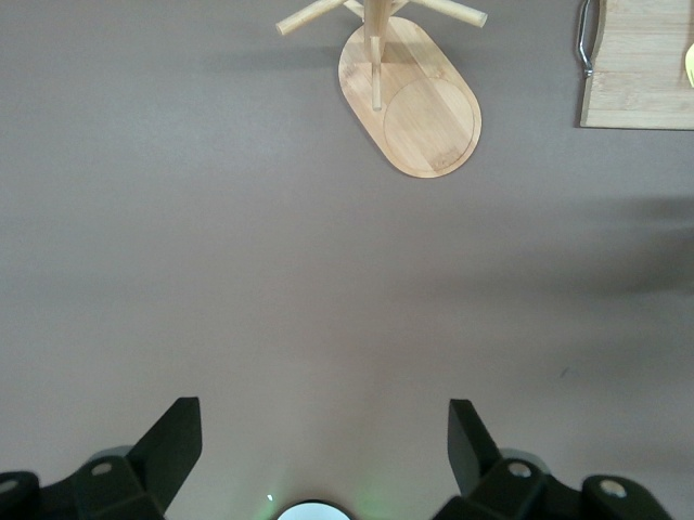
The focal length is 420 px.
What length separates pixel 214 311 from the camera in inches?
24.93

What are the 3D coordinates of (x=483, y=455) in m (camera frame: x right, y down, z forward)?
(0.036, 0.052, 0.114)

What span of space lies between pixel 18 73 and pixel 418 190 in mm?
563

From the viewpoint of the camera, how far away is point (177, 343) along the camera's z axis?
2.124 feet

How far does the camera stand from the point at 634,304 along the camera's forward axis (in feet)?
2.004

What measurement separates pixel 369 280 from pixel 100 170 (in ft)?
1.354

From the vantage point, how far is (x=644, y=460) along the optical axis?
0.669 meters

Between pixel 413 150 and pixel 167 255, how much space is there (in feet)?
1.258

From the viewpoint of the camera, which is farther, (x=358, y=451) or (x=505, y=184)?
(x=358, y=451)

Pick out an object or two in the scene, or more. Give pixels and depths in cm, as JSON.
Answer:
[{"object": "rack", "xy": [412, 107], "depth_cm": 55.1}]

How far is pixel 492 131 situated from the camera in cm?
56.2

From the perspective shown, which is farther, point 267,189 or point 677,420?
point 677,420

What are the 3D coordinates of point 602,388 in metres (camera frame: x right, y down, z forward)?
(0.388, 0.191, 0.643)

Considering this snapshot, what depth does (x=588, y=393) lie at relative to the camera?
645 mm

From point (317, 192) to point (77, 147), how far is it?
0.342 metres

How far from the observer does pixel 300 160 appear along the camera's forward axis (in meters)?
0.579

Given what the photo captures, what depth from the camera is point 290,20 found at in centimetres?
30.2

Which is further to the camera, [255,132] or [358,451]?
[358,451]
